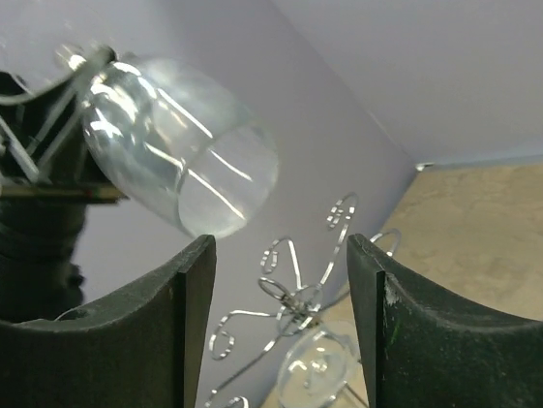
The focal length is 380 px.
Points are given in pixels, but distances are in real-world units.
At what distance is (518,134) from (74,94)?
2.527 ft

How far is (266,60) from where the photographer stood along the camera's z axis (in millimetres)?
866

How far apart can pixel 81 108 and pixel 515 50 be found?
645 mm

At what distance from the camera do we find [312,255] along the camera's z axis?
0.914m

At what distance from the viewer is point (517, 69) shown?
0.604 meters

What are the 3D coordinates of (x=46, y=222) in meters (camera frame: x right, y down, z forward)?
(-0.151, 0.012, 0.259)

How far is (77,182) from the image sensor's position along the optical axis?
0.772 feet

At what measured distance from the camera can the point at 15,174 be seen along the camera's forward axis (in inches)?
9.28

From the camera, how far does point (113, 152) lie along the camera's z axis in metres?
0.191

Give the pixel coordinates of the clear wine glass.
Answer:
(176, 157)

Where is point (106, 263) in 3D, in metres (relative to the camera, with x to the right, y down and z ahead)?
(-0.330, 0.118, 0.771)

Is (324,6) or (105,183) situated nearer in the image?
(105,183)

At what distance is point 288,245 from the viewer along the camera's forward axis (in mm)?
891

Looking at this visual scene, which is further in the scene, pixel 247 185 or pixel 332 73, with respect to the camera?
pixel 332 73

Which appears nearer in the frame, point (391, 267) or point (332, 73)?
point (391, 267)

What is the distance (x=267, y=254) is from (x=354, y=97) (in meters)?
0.447

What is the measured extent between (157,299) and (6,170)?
21.1cm

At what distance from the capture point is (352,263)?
136 mm
